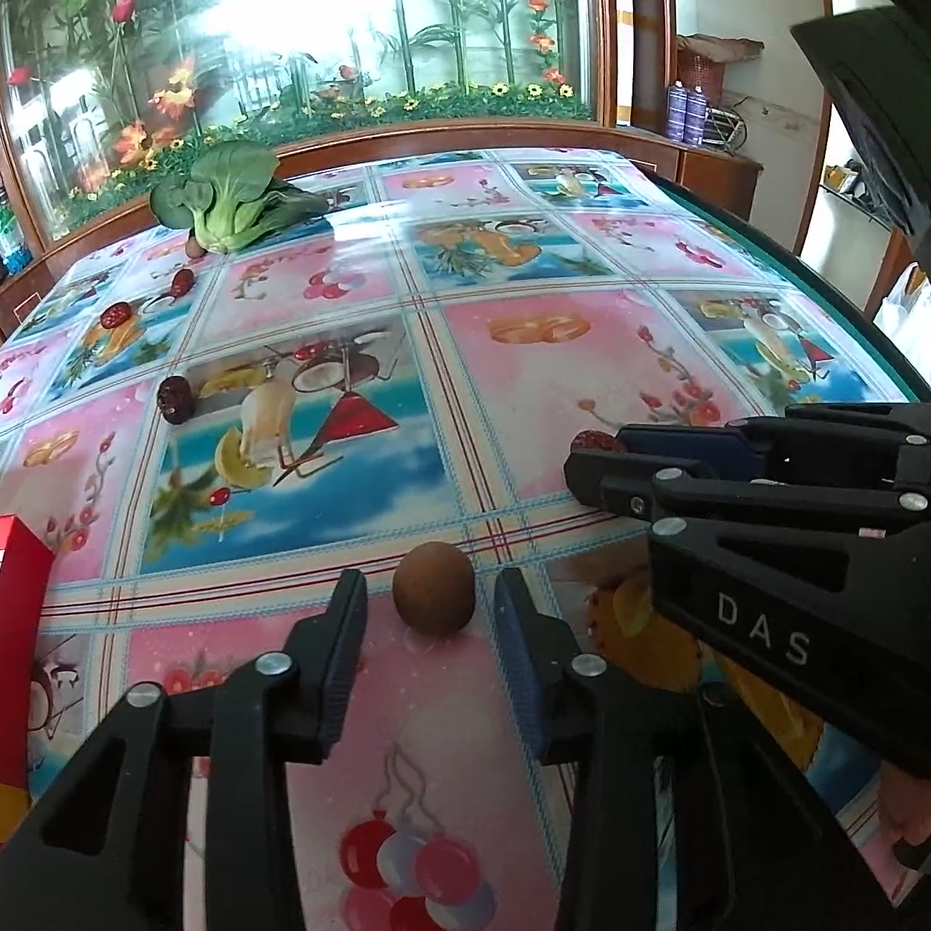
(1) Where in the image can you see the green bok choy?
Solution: (x=233, y=198)
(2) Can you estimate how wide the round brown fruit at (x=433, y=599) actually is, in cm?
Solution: That'd be about 2.2 cm.
